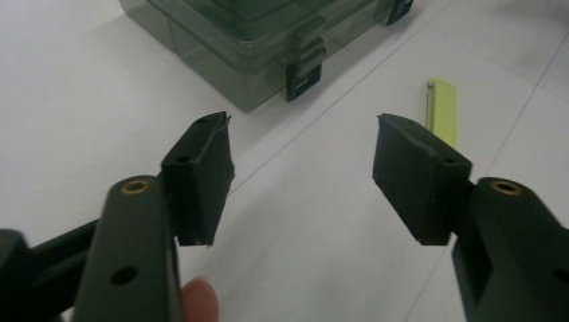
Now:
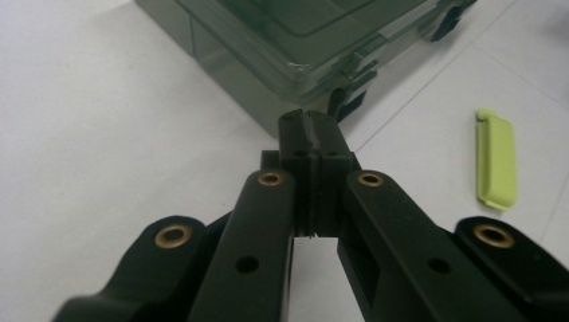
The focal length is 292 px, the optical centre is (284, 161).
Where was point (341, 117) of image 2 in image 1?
[302, 90]
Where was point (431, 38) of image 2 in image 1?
[387, 22]
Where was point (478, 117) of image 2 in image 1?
[428, 84]
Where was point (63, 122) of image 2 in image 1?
[72, 111]
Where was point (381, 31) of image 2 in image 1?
[321, 13]
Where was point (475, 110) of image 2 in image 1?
[427, 79]
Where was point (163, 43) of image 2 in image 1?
[151, 45]
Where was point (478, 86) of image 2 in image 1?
[431, 59]
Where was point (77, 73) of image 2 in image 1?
[81, 73]
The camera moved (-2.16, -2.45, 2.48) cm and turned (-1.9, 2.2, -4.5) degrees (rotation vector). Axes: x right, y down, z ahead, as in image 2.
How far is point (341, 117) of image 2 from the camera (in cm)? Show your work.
Same point in image 1: (302, 90)
Lens distortion: small
Without the rotation = (302, 90) rotated by (1.9, -2.2, 4.5) degrees = (297, 81)
Shift in x = 297 − 341 = -44 px
Pixels from centre = 297 − 284 = 13 px
Depth = (focal length × move right − pixels from centre × move ahead) ÷ shift = (292 × (-2.16) − 13 × 2.48) ÷ (-44) = (-630.72 − 32.24) ÷ (-44) = -662.96 ÷ (-44) = 15.1 cm
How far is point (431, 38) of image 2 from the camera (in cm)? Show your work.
Same point in image 1: (387, 22)
Lens distortion: small
Without the rotation = (387, 22) rotated by (1.9, -2.2, 4.5) degrees = (387, 20)
Shift in x = 387 − 431 = -44 px
Pixels from centre = 387 − 284 = 103 px
Depth = (focal length × move right − pixels from centre × move ahead) ÷ shift = (292 × (-2.16) − 103 × 2.48) ÷ (-44) = (-630.72 − 255.44) ÷ (-44) = -886.16 ÷ (-44) = 20.1 cm
